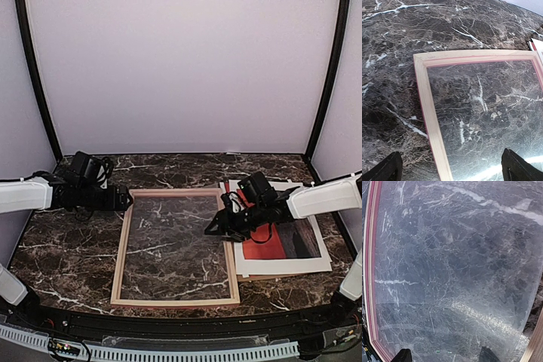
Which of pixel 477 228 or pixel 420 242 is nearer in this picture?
pixel 477 228

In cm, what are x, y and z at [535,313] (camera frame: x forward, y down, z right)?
(9.9, 3.0, 6.1)

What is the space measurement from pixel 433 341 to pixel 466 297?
0.081 metres

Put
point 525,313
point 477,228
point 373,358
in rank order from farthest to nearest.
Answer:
point 373,358 → point 477,228 → point 525,313

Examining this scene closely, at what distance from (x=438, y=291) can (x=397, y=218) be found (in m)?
0.128

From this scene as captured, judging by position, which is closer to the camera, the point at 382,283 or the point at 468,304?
the point at 468,304

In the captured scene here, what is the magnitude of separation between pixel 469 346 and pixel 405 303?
0.384ft

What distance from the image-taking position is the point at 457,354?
152mm

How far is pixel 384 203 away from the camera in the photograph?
0.239 meters

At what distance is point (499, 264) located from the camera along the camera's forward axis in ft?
0.380

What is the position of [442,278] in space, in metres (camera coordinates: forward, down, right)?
(0.158, 0.007, -0.010)

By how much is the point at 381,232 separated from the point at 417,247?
11.8cm

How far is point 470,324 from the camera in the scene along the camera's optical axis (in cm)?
13.8

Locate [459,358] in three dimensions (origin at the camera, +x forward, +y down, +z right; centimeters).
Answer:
(15.1, 9.6, 0.9)

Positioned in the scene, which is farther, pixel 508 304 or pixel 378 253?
pixel 378 253

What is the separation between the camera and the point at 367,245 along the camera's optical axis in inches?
10.52

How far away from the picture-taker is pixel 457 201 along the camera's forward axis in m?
0.136

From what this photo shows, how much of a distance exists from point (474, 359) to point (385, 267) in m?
0.202

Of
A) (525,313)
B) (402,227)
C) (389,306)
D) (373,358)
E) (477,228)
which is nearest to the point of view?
(525,313)

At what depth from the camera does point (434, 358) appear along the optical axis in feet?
0.595

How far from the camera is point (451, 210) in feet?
0.465

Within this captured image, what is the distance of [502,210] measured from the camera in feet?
0.357

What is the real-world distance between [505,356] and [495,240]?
0.321 ft
